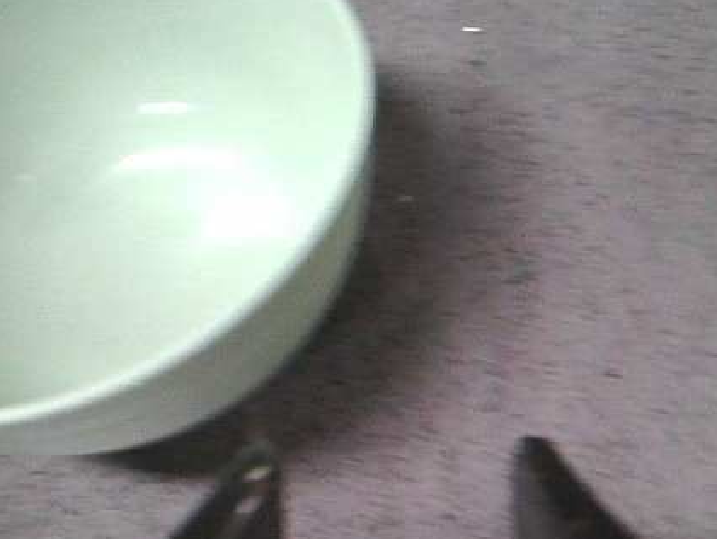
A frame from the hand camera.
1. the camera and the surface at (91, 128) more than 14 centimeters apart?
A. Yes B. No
A. Yes
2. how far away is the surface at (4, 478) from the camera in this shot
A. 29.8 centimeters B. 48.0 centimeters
A. 29.8 centimeters
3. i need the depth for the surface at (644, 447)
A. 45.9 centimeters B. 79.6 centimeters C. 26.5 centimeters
C. 26.5 centimeters
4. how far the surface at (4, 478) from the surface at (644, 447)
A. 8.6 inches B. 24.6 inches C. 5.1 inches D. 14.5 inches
A. 8.6 inches
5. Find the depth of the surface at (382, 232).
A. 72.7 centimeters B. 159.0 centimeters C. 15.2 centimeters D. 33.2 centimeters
D. 33.2 centimeters
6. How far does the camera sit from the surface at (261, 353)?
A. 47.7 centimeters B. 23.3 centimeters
B. 23.3 centimeters
